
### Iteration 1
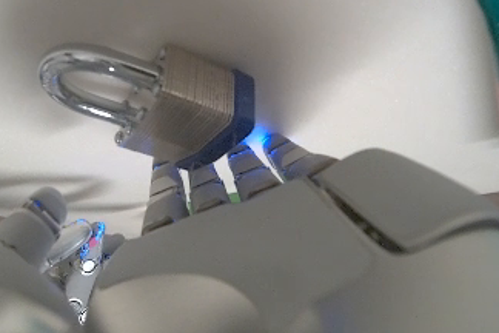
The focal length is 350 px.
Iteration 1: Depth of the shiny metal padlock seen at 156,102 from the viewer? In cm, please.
10.9 centimetres


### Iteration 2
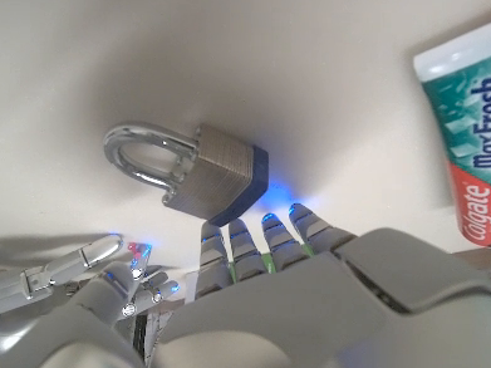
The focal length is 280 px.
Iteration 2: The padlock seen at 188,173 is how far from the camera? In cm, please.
12.0 centimetres

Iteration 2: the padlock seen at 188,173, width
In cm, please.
4.0 centimetres

